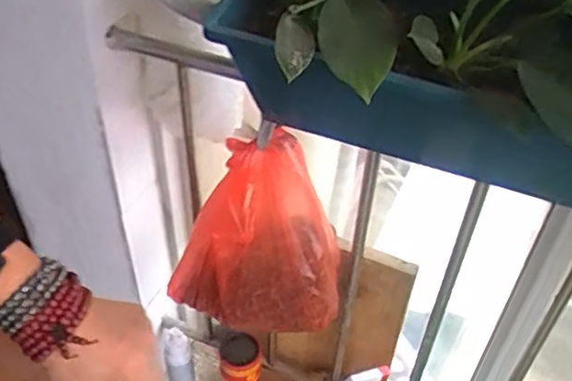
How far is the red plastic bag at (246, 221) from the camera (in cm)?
82.3
